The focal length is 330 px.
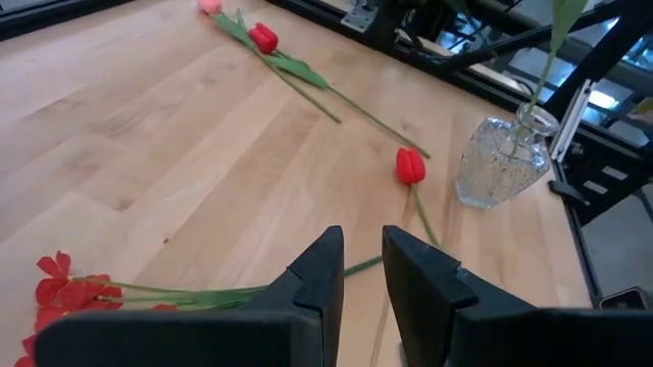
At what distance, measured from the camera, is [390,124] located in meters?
0.487

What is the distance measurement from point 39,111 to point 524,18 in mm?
1177

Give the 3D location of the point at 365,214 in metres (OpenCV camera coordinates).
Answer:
(0.039, 0.030, 0.356)

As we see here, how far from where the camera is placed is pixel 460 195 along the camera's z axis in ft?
1.365

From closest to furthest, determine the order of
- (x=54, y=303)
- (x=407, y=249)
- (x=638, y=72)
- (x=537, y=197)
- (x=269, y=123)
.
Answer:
1. (x=407, y=249)
2. (x=54, y=303)
3. (x=269, y=123)
4. (x=537, y=197)
5. (x=638, y=72)

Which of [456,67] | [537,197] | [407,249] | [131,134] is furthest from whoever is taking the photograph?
[456,67]

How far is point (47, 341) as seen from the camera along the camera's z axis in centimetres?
3.5

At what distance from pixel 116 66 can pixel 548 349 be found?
1.598 ft

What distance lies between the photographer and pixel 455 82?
64.8cm

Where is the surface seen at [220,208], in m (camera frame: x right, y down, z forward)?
(-0.101, 0.020, 0.309)

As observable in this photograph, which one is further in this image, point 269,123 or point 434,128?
point 434,128

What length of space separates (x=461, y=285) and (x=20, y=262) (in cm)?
29.8

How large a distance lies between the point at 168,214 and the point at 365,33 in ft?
1.711

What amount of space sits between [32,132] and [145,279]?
19.1 centimetres

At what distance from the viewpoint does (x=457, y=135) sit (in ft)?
1.720

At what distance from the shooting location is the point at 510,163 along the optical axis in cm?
36.0

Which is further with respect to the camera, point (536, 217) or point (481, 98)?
point (481, 98)

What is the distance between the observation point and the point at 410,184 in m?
0.399

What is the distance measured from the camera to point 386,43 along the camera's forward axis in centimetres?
64.1

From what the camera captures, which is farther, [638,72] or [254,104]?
[638,72]

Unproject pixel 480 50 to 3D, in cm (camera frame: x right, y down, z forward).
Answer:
(28.1, -25.5, 61.1)

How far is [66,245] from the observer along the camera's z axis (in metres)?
0.249

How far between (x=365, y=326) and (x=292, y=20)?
1.863 feet
